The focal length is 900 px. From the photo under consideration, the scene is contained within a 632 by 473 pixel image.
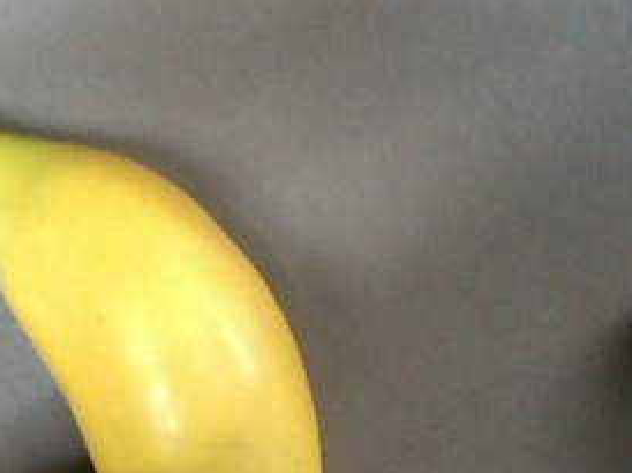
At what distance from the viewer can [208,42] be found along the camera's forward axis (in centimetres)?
16.6

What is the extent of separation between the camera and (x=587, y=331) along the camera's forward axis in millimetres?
178

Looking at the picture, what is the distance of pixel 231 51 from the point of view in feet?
0.55

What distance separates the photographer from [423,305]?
0.573ft

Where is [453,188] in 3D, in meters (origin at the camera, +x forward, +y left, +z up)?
(0.173, -0.026, 0.009)

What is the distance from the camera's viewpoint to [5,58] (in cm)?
16.3

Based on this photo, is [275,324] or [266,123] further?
[266,123]

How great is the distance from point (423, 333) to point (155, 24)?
7.8cm

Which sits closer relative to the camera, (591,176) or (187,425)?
(187,425)

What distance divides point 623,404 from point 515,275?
35mm

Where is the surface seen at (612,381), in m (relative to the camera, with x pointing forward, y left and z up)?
(0.180, -0.058, -0.029)

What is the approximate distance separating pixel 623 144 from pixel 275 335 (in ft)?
0.26

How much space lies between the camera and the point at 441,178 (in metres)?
0.17

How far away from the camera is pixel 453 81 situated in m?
0.17

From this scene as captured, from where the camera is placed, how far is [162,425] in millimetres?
136

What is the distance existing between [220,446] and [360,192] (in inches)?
2.30
